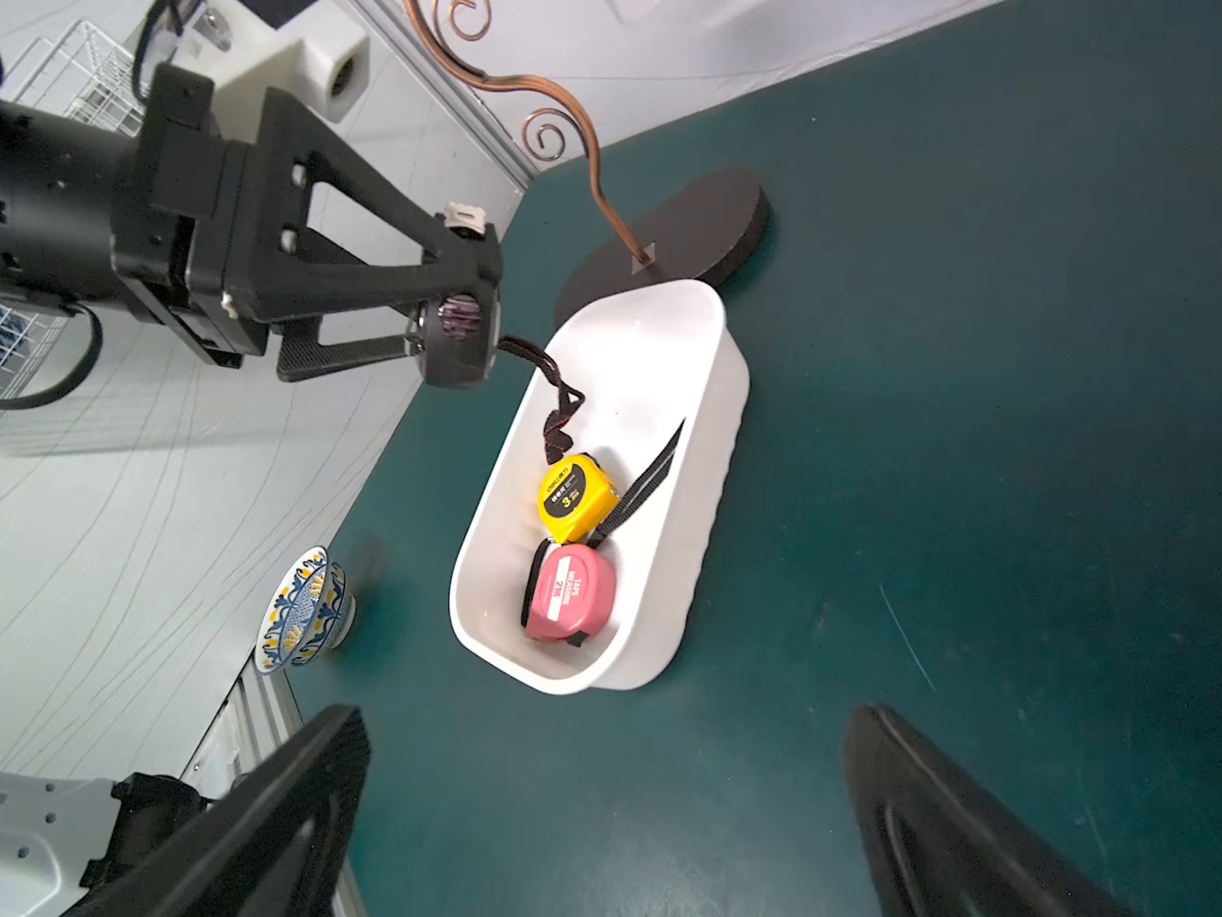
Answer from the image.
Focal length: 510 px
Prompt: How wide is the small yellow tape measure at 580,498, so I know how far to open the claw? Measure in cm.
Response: About 5.6 cm, judging by the image.

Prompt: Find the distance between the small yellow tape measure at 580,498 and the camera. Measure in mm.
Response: Estimated at 364 mm.

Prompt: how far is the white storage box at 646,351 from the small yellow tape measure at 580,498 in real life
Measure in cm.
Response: They're about 12.8 cm apart.

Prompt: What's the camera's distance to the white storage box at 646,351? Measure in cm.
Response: Roughly 41.4 cm.

